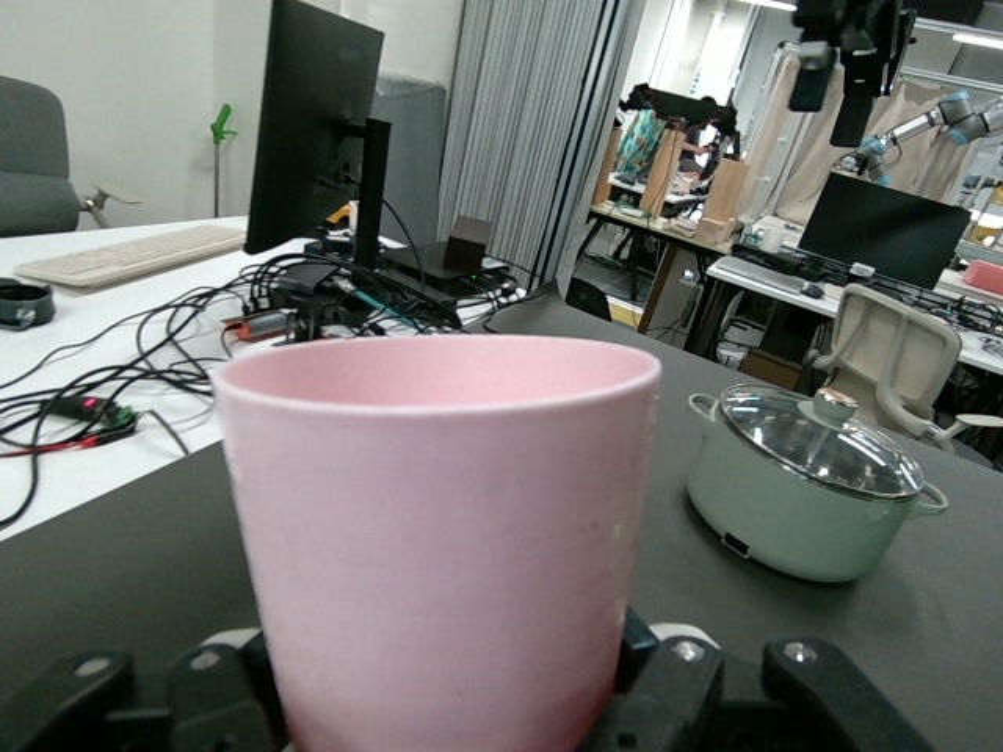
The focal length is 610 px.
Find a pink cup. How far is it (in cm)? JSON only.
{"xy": [448, 531], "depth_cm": 7.3}
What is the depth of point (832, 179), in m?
2.341
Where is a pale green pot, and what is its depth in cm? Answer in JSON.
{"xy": [807, 484], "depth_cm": 62.8}
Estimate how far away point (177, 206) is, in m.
2.338
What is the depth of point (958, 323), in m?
2.348
